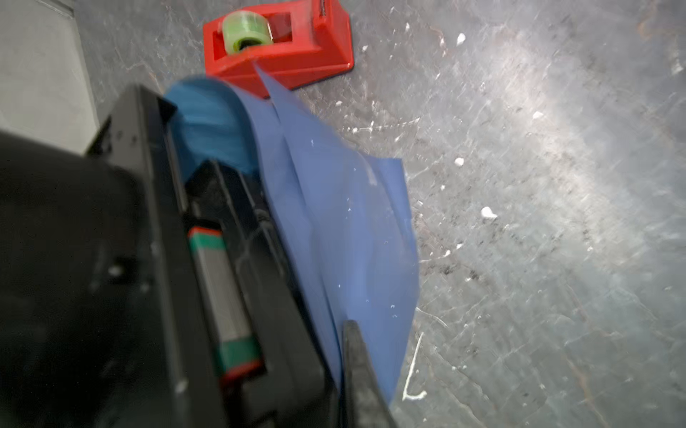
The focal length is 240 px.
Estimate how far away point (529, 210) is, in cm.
21.4
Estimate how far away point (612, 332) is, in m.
0.194
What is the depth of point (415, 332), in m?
0.245
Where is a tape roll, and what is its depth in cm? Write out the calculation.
Location: (246, 31)
Edge pixels: (222, 35), (268, 24)
Apparent span = sqrt((268 - 222)**2 + (35 - 24)**2) = 47 px
True span ~ 4.6 cm
Depth = focal length * true span / apparent span = 240 * 4.6 / 47 = 23.5 cm
